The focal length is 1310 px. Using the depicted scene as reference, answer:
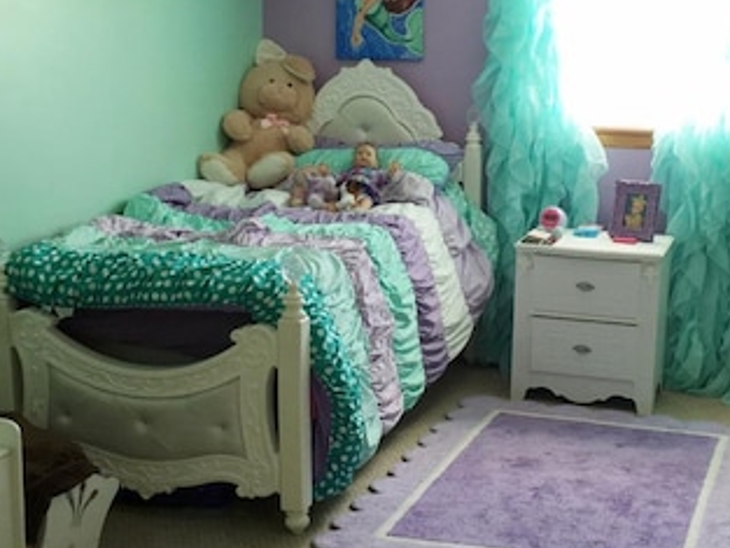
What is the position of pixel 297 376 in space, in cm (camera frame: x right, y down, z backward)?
(-17, 26, -333)

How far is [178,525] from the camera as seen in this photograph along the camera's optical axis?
11.7 feet

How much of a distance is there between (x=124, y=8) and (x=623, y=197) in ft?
6.06

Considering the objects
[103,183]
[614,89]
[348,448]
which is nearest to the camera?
[348,448]

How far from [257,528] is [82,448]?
1.68 feet

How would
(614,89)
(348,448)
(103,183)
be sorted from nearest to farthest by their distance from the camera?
(348,448), (103,183), (614,89)

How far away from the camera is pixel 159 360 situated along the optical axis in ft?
11.7

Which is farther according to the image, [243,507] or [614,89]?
[614,89]

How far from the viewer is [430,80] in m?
5.06

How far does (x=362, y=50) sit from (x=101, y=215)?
142 centimetres

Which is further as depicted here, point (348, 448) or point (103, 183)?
point (103, 183)

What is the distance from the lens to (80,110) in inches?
159

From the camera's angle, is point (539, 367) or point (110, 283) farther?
point (539, 367)

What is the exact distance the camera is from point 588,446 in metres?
4.15

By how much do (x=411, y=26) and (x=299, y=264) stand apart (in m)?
1.88

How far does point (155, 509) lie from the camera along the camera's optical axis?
365 centimetres

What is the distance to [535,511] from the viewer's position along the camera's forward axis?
11.8 ft

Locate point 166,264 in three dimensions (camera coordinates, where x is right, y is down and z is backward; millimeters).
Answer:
(-514, -24, -3442)

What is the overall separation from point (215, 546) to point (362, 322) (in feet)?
2.39

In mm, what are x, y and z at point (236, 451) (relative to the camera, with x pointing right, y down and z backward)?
(-334, 463, -3451)

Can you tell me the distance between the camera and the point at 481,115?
498 cm

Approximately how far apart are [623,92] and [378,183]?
40.8 inches

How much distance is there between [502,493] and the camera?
374 cm
